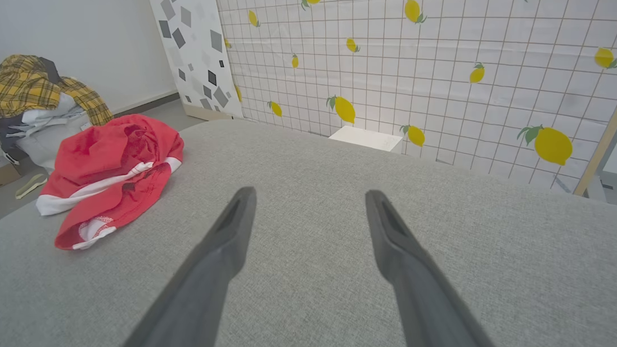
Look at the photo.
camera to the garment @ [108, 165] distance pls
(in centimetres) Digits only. 32.7
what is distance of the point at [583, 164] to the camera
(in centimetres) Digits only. 65.1
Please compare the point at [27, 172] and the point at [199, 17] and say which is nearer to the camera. point at [199, 17]
